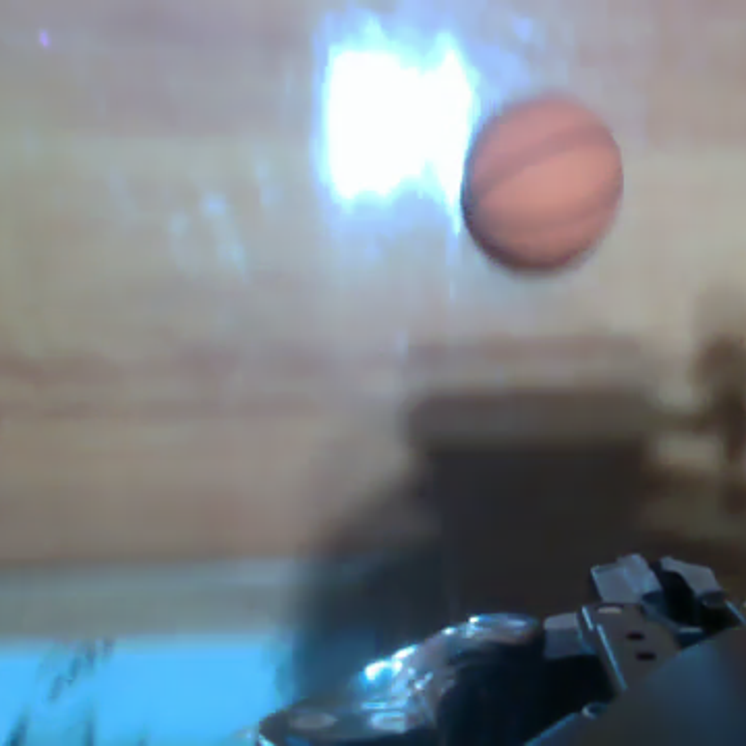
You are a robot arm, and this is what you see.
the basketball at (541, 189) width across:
57 mm
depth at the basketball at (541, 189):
325 mm
